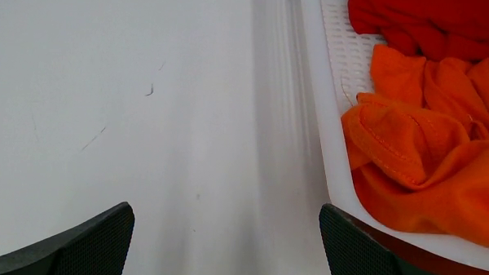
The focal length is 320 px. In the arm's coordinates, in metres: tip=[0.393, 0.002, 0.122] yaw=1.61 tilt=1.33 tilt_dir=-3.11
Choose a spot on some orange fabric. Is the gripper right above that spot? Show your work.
Orange fabric: pixel (421, 130)
Spot straight below the gripper: (223, 257)
Gap right in the picture ≈ 0.140 m
Gap up in the picture ≈ 0.078 m
Picture right, in the arm's axes = (cos(yaw), sin(yaw)) = (cos(1.61), sin(1.61)) = (-0.039, 0.999)
Picture up, in the arm's axes = (-sin(yaw), cos(yaw)) = (-0.999, -0.039)
Move = gap right × picture right + gap up × picture up = 0.140 × (-0.039, 0.999) + 0.078 × (-0.999, -0.039) = (-0.083, 0.137) m
Target = tip + move = (0.393, 0.002) + (-0.083, 0.137) = (0.310, 0.139) m
Length of the move = √((-0.083)² + 0.137²) = 0.160 m
Lined up (within 0.02 m)? 0.160 ≥ 0.02, so no
